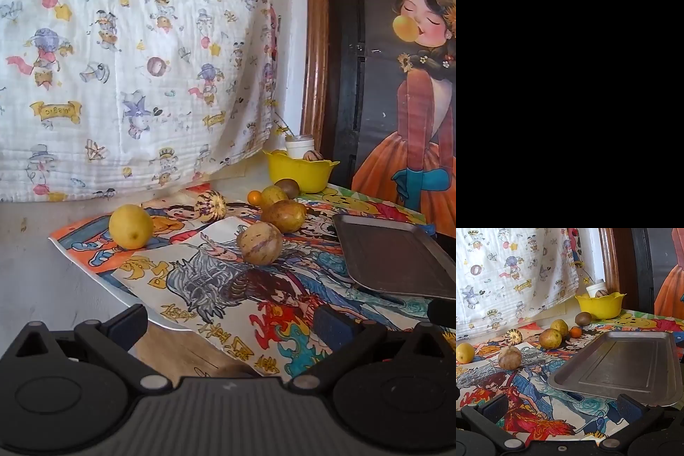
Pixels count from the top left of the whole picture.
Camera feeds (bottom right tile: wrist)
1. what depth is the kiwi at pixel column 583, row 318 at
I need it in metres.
0.593 metres
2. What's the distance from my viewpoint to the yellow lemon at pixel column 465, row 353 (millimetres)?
361 millimetres
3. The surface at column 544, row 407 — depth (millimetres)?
213 millimetres
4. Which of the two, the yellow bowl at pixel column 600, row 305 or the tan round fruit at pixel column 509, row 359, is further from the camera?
the yellow bowl
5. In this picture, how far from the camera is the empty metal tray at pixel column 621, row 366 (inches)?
11.7 inches
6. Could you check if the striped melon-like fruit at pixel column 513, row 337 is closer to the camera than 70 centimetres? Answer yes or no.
yes
